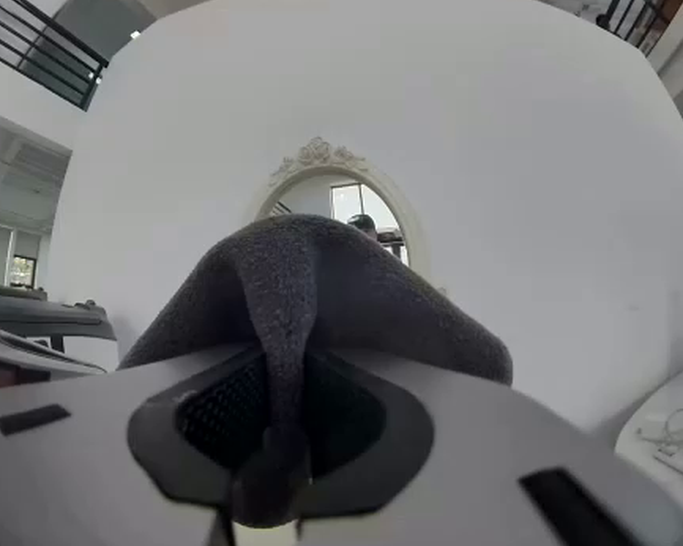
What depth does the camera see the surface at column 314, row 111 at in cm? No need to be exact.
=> 66
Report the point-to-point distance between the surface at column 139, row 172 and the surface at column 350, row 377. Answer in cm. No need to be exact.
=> 133
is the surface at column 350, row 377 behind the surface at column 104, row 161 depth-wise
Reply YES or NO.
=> NO
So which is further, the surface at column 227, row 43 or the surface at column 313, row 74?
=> surface at column 227, row 43
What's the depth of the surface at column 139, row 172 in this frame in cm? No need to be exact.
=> 83
